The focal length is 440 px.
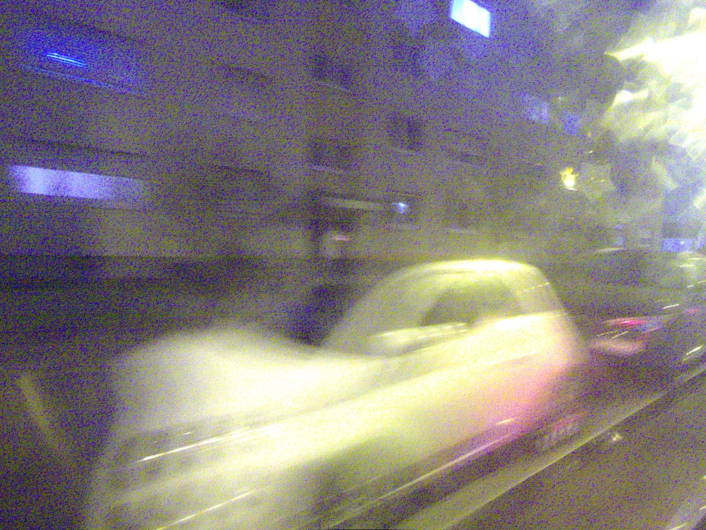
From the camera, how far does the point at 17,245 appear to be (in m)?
10.0

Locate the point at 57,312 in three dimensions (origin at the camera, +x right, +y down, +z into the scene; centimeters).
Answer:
(-446, 68, 677)

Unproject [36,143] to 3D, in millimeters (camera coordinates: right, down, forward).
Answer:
(-7191, -2663, 10187)

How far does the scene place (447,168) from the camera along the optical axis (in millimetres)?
17655

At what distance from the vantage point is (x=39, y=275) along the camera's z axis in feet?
33.8

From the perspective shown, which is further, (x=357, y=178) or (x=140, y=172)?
(x=357, y=178)

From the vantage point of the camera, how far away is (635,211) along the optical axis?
27.7 metres

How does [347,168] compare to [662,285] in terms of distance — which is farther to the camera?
[347,168]

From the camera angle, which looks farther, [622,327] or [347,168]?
[347,168]

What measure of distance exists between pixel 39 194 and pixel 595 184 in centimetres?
2637

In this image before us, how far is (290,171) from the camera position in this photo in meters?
13.7

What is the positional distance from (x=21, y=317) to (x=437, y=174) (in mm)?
14274

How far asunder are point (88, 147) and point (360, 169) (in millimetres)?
8123

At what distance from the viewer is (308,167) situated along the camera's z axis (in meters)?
14.0

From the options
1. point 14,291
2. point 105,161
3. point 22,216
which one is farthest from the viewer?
point 105,161

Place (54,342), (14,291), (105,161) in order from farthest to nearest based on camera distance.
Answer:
(105,161), (14,291), (54,342)

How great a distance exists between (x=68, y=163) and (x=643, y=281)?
11.9 metres

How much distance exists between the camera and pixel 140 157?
11.4 meters

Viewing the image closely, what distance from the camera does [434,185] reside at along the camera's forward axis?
17331 mm

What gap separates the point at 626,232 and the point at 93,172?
95.7 feet

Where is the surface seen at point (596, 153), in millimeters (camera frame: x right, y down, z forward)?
(14988, -6618, 26349)

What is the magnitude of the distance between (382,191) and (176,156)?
24.0ft

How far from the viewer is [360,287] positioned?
2.99 metres
